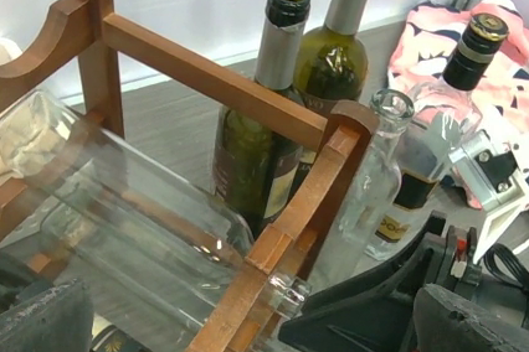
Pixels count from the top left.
Which vertical edge of the picture, right or left, is furthest from the rack @ (87, 32)? right
To bring the rack @ (87, 32) to the middle of the view, should the image content be dragged right or left? right
